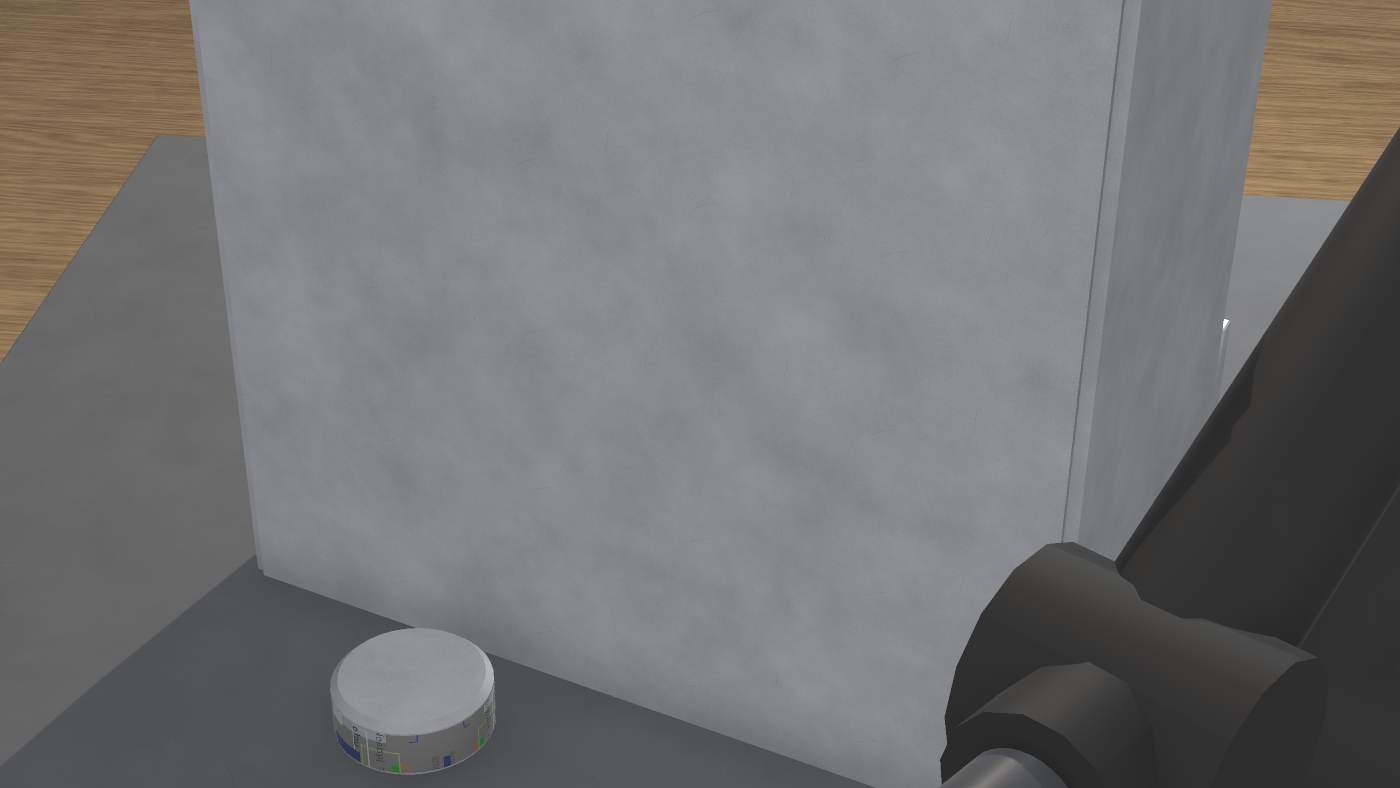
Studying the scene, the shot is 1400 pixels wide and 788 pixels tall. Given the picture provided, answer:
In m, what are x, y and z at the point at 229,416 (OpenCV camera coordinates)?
(-0.300, 0.014, 1.464)

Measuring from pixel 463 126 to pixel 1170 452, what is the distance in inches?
15.73

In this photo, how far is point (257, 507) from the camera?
4.259 ft

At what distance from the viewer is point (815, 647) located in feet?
3.771

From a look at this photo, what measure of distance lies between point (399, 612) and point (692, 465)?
0.243 metres

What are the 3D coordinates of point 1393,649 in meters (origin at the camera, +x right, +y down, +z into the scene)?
(0.277, 0.102, 0.919)

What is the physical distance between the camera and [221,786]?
1175 mm

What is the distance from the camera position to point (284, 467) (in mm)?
1271

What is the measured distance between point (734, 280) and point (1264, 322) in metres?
0.630

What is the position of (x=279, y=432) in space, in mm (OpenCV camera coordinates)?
(-230, 21, 1259)

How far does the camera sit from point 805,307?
41.31 inches

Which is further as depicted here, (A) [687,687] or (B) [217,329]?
(B) [217,329]

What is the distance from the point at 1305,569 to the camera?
31.10 inches

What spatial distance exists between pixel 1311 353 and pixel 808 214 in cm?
27.8

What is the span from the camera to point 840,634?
1.137 metres

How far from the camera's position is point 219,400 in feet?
4.855

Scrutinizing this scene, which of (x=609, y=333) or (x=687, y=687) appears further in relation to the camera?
(x=687, y=687)

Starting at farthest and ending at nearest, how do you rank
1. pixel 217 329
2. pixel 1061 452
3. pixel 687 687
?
pixel 217 329 → pixel 687 687 → pixel 1061 452

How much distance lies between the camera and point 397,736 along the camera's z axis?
1164 mm

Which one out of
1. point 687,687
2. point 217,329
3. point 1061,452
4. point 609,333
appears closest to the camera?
point 1061,452

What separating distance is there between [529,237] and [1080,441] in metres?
0.283

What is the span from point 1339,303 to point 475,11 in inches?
17.01

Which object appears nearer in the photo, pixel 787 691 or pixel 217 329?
pixel 787 691
